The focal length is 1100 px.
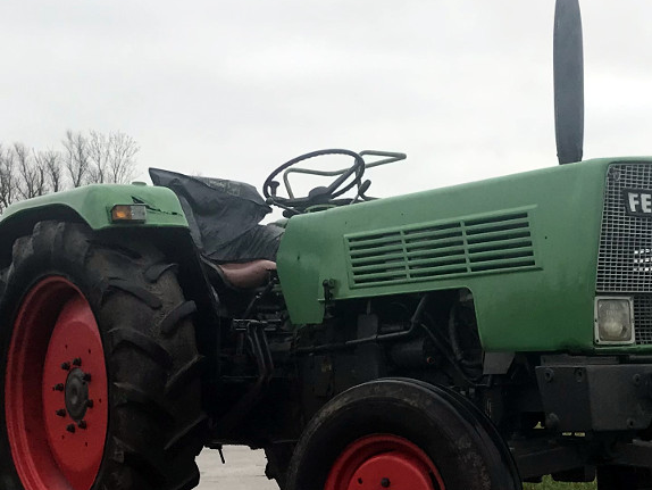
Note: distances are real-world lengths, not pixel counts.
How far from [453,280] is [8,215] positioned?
264 centimetres

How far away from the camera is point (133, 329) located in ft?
15.6

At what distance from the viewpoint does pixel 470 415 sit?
3824mm

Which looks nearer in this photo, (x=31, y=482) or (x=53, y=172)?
(x=31, y=482)

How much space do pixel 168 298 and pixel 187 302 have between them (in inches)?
3.9

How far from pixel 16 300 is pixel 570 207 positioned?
2996 millimetres

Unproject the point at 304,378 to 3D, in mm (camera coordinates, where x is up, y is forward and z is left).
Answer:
(-638, 5263, 100)

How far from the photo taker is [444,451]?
12.3ft

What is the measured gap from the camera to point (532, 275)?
417 centimetres

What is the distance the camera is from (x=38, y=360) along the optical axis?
5.86 meters

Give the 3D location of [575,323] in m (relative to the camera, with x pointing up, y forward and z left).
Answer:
(-0.29, 4.06, -0.93)

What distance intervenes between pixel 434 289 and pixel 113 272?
149 cm

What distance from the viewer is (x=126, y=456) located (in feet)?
15.3

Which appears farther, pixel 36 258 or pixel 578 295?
pixel 36 258

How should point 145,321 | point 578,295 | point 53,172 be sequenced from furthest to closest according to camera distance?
point 53,172 → point 145,321 → point 578,295

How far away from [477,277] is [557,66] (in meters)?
1.02

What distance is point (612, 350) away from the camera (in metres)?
4.09

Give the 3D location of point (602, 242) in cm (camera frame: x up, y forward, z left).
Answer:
(1, 411, -105)

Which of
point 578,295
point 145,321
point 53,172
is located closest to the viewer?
point 578,295

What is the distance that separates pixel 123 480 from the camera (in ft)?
15.3

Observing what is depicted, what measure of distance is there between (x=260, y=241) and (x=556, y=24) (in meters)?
2.10

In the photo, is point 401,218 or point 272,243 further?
point 272,243

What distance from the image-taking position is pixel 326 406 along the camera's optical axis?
164 inches
